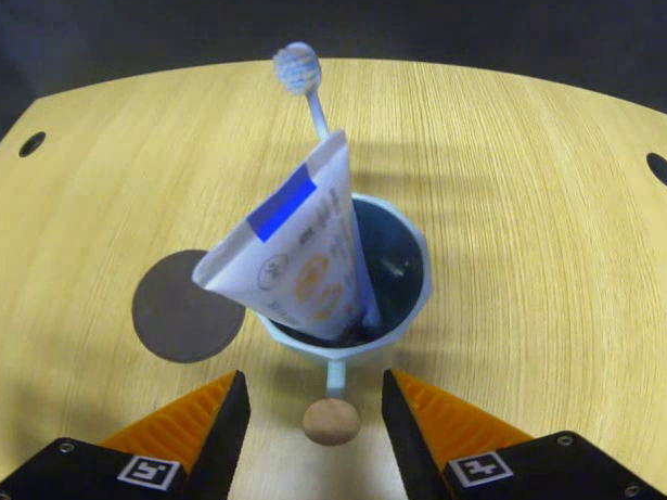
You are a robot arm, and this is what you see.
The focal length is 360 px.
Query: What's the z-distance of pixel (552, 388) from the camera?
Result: about 18.8 centimetres
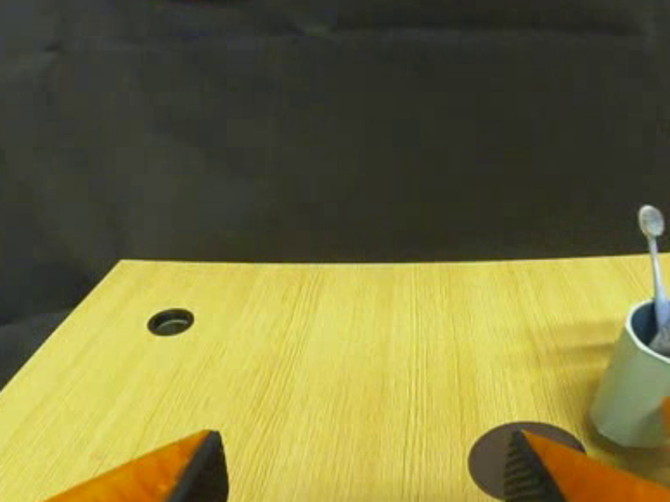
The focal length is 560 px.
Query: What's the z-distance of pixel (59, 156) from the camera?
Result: about 66.5 centimetres
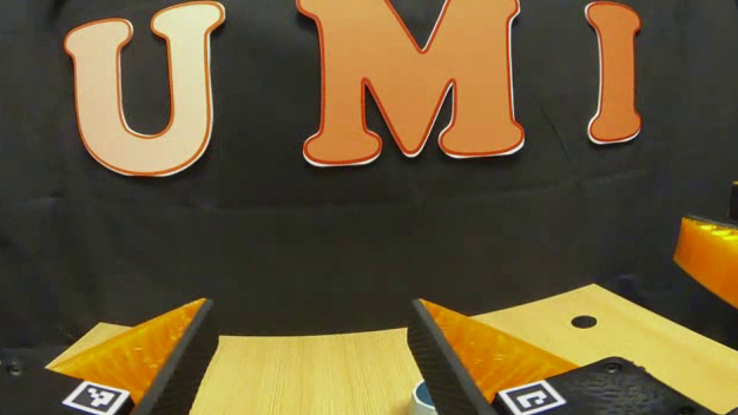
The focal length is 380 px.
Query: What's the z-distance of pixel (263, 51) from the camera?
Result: about 52.1 centimetres
